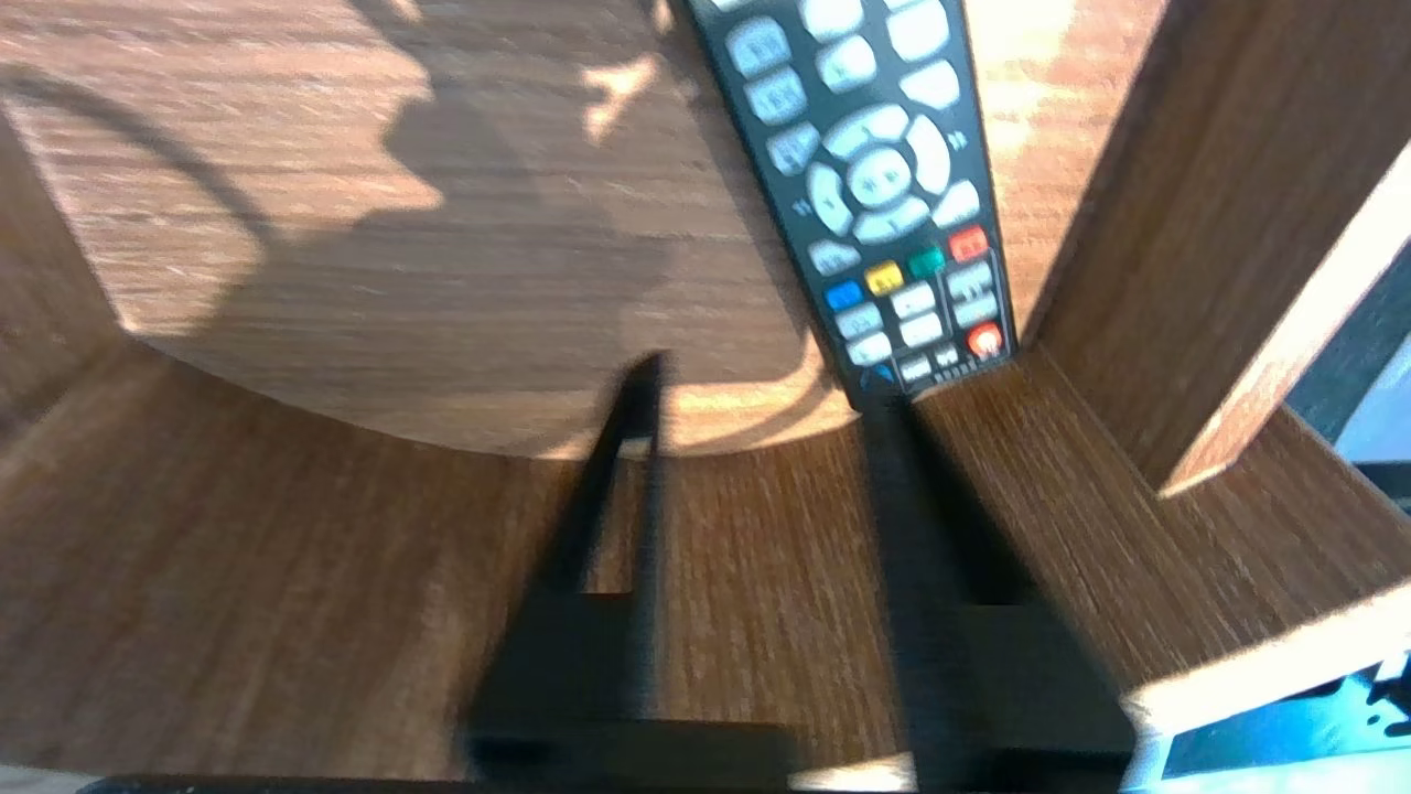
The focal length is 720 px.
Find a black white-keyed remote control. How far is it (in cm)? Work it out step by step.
Location: (844, 73)
Edge pixels: (771, 207), (983, 133)
Apparent span = √((983 − 771)² + (207 − 133)²) = 225 px
Physical span ≈ 4.7 cm
Distance = focal length × physical span ÷ apparent span = 720 × 4.7 ÷ 225 = 15.0 cm
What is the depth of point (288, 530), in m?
0.178
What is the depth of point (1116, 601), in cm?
15.9
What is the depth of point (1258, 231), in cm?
13.8
